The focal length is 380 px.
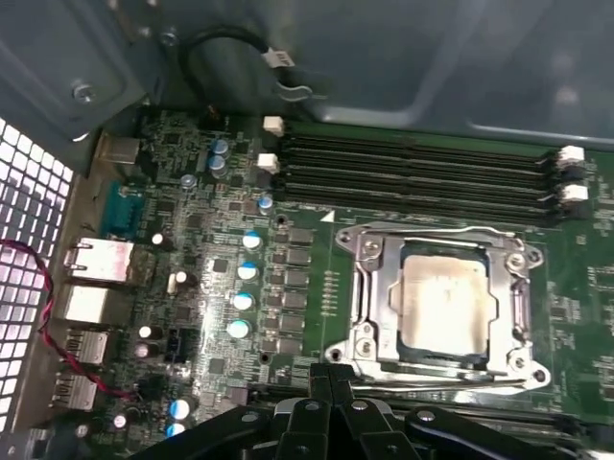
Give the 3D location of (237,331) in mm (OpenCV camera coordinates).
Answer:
(-30, 43, 170)

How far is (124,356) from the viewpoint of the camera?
0.17m

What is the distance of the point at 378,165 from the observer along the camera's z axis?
0.20 metres

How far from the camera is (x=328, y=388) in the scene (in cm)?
12.6

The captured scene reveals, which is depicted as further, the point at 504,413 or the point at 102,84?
the point at 504,413

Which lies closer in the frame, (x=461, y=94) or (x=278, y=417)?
(x=278, y=417)

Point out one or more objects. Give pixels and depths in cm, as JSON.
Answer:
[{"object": "cpu", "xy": [443, 305], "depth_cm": 17.5}]

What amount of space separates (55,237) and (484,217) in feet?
0.64

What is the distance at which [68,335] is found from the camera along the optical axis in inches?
6.30

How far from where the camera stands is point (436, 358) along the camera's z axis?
0.563 ft

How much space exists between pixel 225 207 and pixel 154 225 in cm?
3.7

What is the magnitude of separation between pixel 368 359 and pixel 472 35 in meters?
0.14

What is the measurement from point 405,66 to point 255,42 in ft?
0.21

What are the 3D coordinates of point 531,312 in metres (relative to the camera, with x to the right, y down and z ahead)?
(0.109, 0.038, 0.183)

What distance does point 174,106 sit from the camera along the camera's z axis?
207 mm

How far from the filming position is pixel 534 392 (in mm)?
173

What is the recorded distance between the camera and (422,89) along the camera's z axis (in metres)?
0.18
